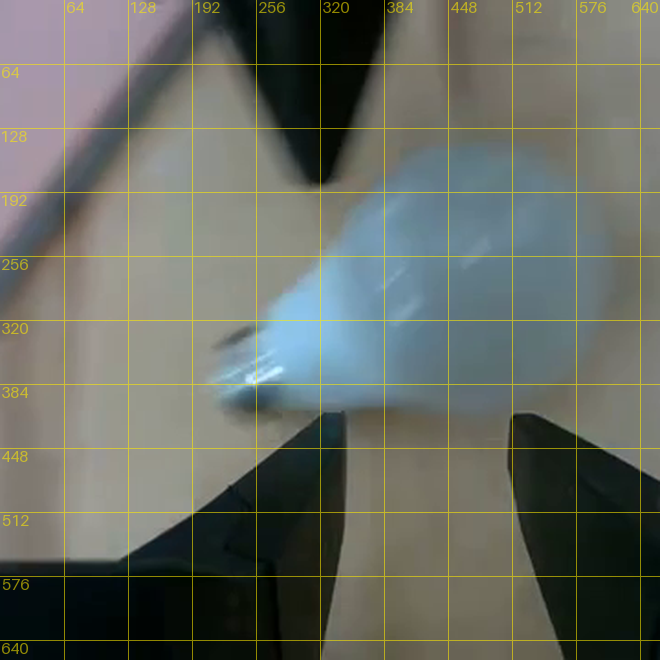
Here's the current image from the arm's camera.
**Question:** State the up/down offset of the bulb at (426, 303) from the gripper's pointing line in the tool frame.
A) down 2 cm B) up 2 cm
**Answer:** B

